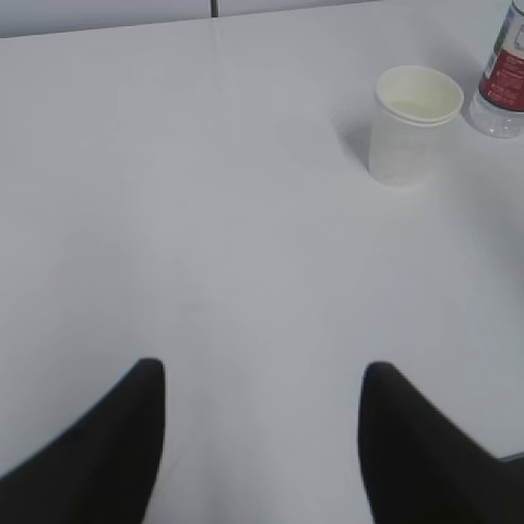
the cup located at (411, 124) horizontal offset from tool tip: right: 11.6 centimeters
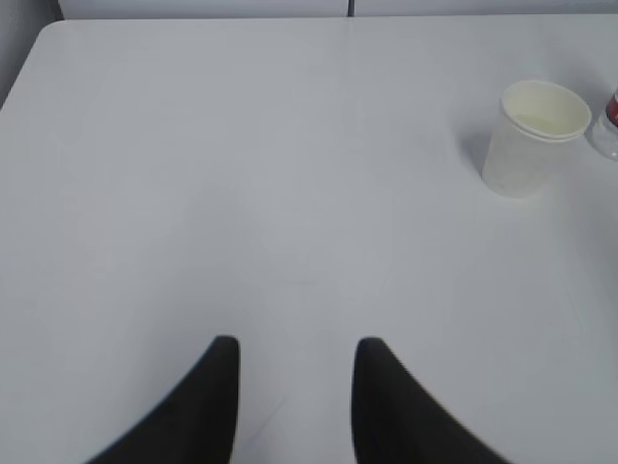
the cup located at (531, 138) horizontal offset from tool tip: right: 18.7 centimeters
